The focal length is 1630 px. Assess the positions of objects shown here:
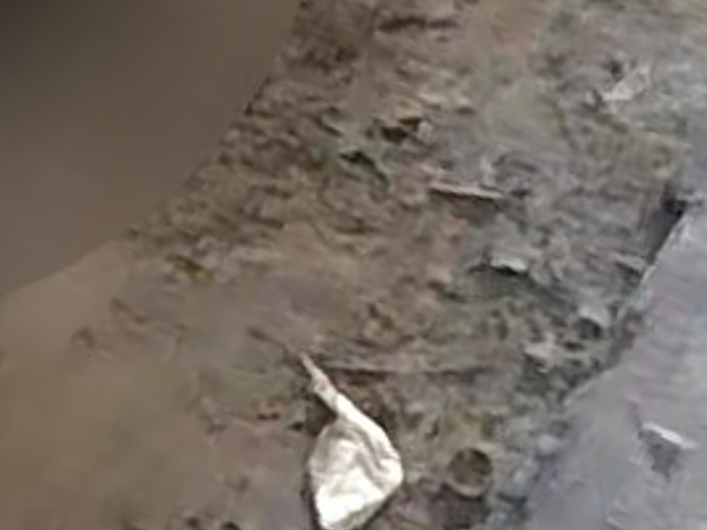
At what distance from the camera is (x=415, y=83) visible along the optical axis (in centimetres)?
62.9

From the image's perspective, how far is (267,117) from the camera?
63.4 centimetres

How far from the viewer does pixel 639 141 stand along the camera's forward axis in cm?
60.7

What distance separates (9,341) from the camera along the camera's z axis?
0.610m

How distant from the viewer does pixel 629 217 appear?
0.599 metres

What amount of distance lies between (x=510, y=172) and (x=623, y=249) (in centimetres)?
5.3

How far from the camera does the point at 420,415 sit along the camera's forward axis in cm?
59.7

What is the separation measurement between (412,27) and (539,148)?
0.228 feet

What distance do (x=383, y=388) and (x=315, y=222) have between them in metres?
0.070

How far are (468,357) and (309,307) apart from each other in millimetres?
63

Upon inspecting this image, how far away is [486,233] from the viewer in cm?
61.0

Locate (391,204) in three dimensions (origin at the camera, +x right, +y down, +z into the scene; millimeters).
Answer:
(15, -23, 618)

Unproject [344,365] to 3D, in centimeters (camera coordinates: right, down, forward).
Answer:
(-0.3, 3.7, 60.5)

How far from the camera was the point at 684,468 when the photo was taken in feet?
1.666

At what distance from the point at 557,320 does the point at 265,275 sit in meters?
0.111

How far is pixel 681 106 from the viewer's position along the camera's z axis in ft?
1.989

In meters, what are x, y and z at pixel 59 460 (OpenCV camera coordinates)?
(-0.105, 0.071, 0.602)

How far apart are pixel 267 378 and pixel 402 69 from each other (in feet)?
0.425
